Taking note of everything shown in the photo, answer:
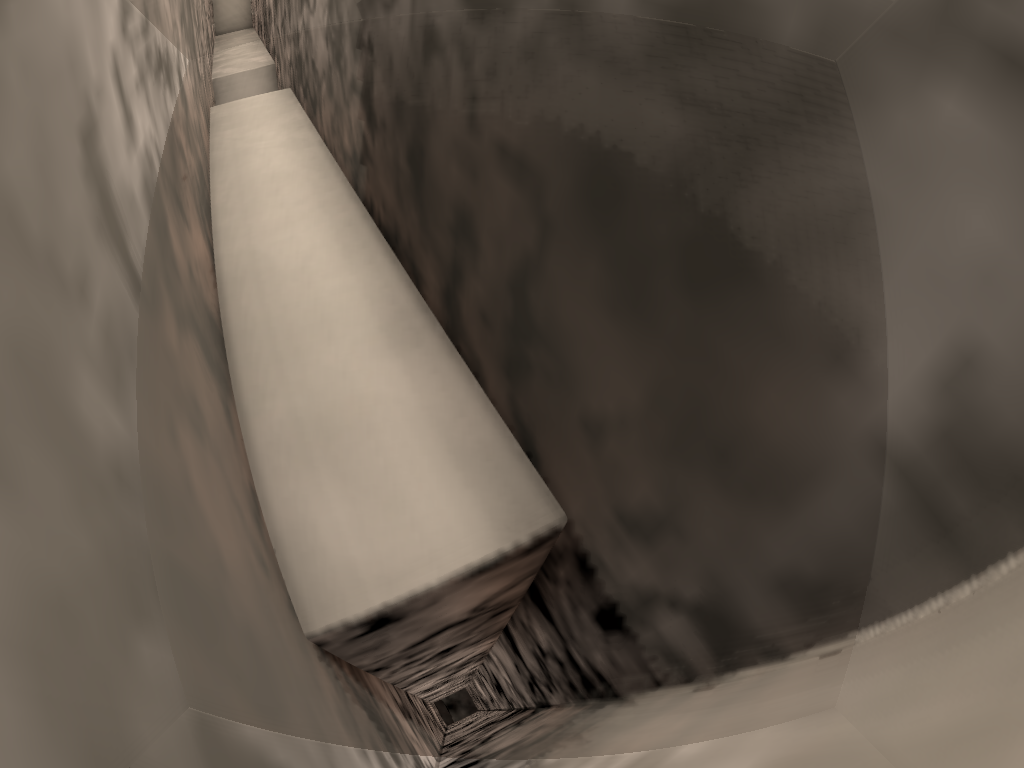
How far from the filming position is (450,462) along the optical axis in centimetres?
14.1

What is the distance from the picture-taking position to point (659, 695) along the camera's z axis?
0.377 feet

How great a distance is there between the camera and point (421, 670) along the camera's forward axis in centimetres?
25.7

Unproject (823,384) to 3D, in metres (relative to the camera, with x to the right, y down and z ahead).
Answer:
(0.040, 0.000, 0.052)

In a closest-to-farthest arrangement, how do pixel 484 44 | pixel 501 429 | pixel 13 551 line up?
pixel 13 551
pixel 484 44
pixel 501 429

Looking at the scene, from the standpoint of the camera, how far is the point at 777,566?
6.7cm

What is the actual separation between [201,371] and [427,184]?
89mm

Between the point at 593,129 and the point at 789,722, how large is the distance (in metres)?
0.10

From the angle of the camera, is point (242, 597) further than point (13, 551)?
Yes

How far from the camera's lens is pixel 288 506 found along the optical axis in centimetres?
12.4

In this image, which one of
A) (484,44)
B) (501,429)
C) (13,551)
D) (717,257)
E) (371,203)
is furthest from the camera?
(371,203)

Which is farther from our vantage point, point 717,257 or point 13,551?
point 717,257

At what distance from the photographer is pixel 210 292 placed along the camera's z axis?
155 mm

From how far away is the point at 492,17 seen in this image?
0.08 m

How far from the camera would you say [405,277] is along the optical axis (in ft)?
0.63

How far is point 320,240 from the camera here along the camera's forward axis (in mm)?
204

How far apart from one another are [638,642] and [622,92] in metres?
0.13

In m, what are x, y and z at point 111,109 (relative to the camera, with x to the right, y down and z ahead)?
(-0.076, -0.052, 0.057)

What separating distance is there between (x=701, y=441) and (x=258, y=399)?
0.448 feet

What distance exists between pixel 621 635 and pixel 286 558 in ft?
0.33

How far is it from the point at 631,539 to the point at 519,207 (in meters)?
0.08

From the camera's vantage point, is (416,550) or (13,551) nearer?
(13,551)

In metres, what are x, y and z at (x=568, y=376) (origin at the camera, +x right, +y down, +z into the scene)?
(0.013, -0.002, 0.108)
